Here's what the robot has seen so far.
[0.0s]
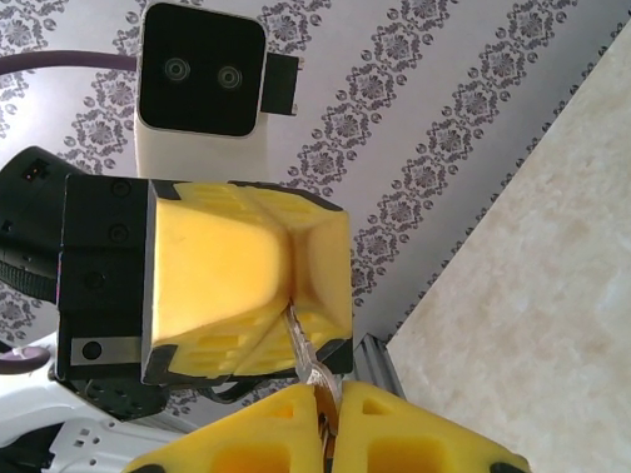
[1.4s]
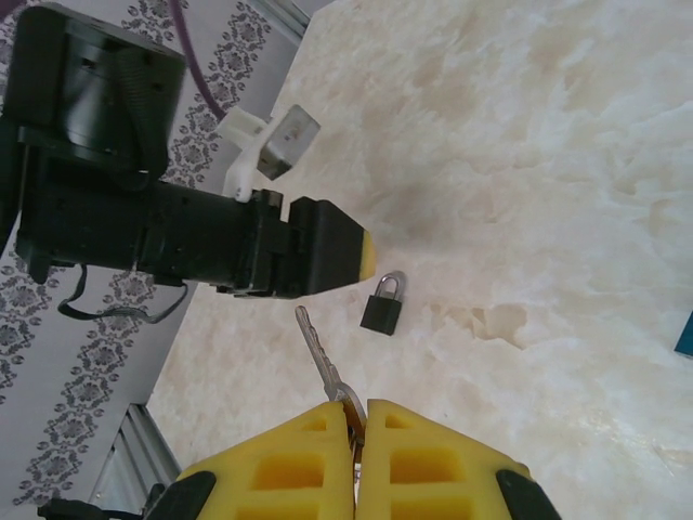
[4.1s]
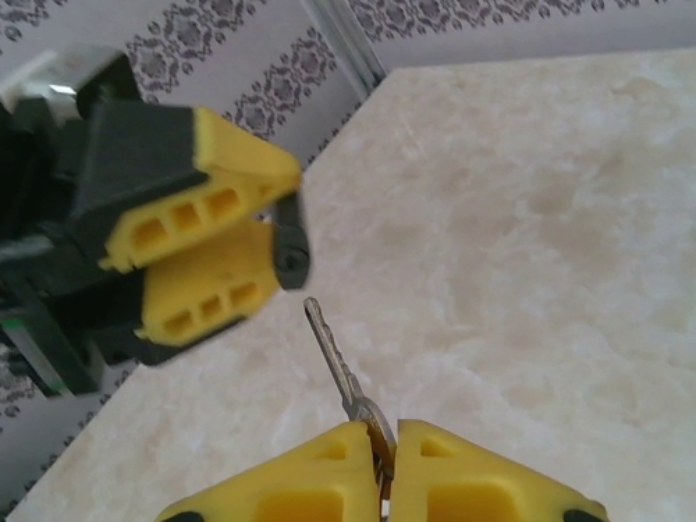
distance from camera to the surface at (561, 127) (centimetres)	50
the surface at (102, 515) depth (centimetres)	50
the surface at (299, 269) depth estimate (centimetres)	19
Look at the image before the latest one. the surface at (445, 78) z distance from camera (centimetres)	41
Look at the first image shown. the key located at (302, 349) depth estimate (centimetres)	10
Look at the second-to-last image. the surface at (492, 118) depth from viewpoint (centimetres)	35
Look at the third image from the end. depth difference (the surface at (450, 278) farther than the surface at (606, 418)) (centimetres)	29
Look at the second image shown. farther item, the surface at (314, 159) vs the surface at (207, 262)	surface at (314, 159)
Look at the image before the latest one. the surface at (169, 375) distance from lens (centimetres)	63
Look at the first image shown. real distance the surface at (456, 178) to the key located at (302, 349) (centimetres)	64
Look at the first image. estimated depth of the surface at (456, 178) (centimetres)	70
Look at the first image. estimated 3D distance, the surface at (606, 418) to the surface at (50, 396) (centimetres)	39
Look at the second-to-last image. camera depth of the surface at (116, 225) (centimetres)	22
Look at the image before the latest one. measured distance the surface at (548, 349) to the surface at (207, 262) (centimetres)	21
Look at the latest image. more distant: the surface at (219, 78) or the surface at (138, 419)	surface at (219, 78)
